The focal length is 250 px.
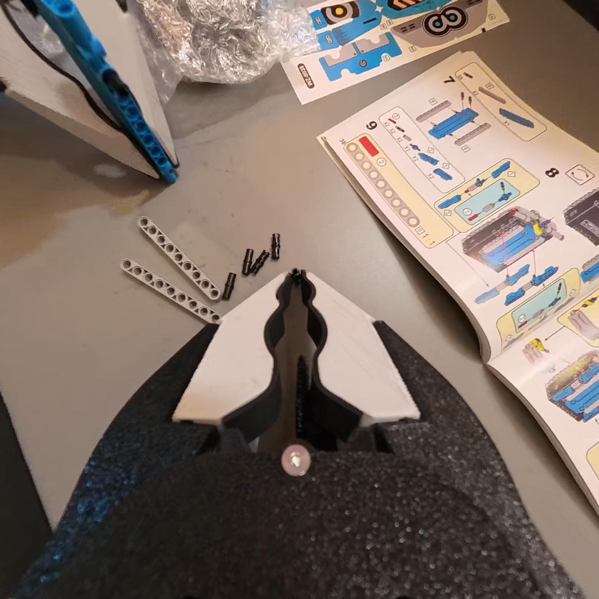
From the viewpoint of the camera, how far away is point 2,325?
154mm

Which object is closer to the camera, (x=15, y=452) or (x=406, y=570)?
(x=406, y=570)

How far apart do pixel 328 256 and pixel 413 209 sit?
6.1cm

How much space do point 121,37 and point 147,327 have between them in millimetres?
145

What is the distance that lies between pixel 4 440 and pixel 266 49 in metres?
0.276

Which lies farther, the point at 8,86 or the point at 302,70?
the point at 302,70

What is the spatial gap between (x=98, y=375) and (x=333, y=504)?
0.165m

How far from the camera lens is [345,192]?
6.65 inches

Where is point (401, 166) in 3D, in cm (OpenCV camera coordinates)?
(6.7, -8.7, 16.6)

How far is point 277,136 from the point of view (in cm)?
17.3

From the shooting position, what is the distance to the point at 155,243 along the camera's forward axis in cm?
16.2

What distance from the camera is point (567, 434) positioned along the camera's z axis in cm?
13.5

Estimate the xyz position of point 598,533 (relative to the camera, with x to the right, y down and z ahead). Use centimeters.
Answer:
(16.7, 13.1, 14.1)

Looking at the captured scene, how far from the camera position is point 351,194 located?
0.169 metres

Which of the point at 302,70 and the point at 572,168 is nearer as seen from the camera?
the point at 572,168

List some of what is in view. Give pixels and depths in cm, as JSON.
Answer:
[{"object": "grey desk", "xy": [243, 168], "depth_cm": 17.0}, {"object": "open instruction booklet", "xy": [470, 207], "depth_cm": 15.4}, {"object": "sticker sheet", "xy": [389, 42], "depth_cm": 18.3}]

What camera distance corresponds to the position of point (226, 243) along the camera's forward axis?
163 mm

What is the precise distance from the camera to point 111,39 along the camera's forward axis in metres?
0.115
